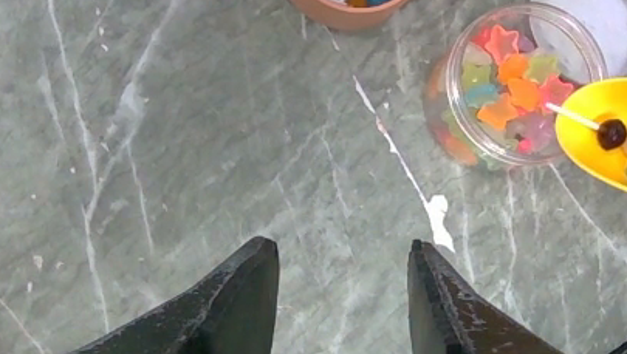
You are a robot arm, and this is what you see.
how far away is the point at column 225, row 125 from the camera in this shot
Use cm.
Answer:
~36.8 centimeters
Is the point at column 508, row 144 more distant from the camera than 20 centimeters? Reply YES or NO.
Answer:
YES
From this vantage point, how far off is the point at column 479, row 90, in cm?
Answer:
~33.9 centimeters
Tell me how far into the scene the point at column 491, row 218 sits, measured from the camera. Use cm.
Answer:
~38.2 centimeters
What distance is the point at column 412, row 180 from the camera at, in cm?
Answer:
~37.8 centimeters
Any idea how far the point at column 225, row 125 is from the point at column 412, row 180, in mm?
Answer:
~109 millimeters
